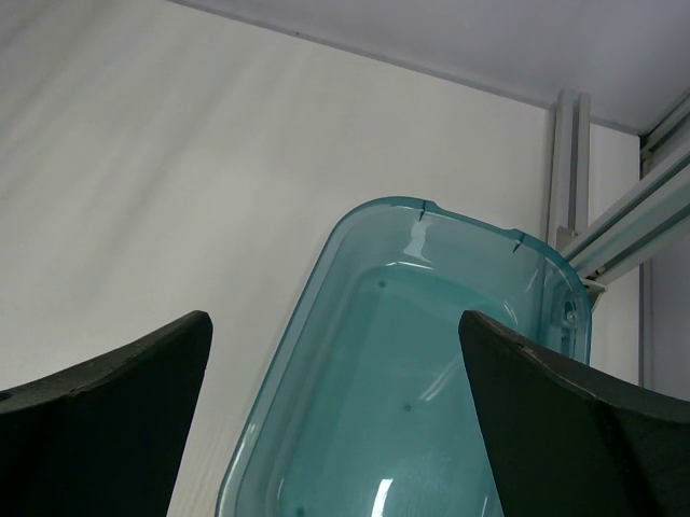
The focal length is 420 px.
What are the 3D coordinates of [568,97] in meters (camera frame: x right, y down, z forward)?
(0.308, -0.227, 0.576)

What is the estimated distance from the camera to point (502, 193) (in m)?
0.538

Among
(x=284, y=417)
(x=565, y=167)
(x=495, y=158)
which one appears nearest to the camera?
(x=284, y=417)

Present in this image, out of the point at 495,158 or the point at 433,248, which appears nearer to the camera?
the point at 433,248

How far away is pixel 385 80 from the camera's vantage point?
0.611 metres

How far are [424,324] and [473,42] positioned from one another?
1.361 ft

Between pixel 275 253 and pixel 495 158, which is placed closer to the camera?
pixel 275 253

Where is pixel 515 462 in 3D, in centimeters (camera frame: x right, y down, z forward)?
(4.2, 4.9, 10.3)

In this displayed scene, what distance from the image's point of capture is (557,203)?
19.41 inches

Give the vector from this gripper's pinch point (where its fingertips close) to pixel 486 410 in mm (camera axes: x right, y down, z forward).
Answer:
(45, 24, -26)

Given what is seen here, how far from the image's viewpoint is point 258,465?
1.103 feet

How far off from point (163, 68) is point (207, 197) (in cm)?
23.4

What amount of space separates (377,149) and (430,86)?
5.78 inches

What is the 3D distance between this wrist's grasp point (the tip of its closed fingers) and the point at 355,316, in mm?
305

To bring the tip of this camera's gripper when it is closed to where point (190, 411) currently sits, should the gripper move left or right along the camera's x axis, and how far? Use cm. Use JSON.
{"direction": "left", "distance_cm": 4.4}

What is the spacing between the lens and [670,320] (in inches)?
18.42

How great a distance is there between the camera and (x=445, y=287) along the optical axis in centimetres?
47.0

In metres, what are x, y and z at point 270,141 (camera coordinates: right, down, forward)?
(-0.097, -0.156, 0.545)

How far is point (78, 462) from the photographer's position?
0.243 feet

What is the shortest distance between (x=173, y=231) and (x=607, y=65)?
0.602 meters

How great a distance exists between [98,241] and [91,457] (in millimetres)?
454

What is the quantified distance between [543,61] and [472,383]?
0.600m

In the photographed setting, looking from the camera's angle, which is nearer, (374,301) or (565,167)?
(374,301)

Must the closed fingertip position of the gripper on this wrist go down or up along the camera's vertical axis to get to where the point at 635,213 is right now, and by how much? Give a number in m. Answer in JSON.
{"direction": "up", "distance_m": 0.058}

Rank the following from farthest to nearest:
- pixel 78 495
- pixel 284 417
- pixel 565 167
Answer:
pixel 565 167 > pixel 284 417 > pixel 78 495

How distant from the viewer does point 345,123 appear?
569 millimetres

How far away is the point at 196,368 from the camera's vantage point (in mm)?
134
